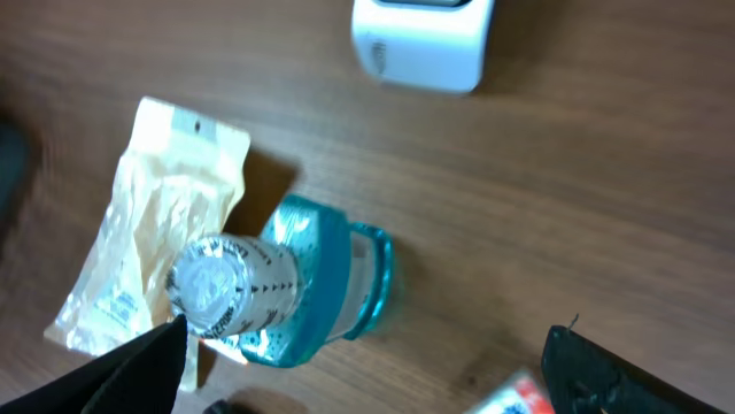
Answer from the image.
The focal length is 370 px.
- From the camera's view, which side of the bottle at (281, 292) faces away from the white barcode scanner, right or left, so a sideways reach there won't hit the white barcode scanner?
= left
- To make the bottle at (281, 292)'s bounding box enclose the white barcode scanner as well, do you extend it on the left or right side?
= right
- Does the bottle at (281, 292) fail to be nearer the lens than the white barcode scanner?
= no
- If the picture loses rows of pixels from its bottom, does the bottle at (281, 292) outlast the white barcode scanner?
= no
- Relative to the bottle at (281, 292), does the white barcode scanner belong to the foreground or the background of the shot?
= the background
